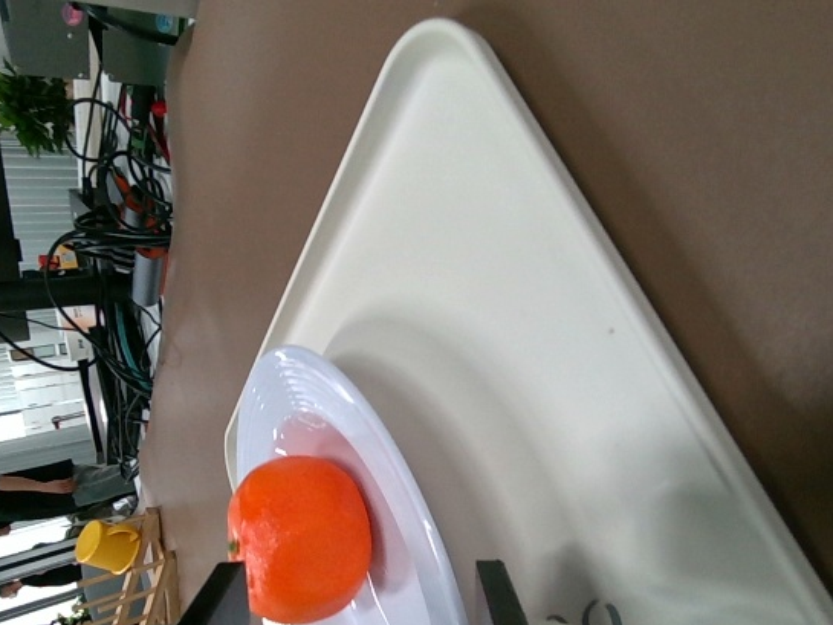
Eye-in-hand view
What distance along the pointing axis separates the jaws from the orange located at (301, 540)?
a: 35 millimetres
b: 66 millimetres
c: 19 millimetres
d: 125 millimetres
b
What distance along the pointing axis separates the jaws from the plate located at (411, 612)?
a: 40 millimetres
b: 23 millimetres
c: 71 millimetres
c
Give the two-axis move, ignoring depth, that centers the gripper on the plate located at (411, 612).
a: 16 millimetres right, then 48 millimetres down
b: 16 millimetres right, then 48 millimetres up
a
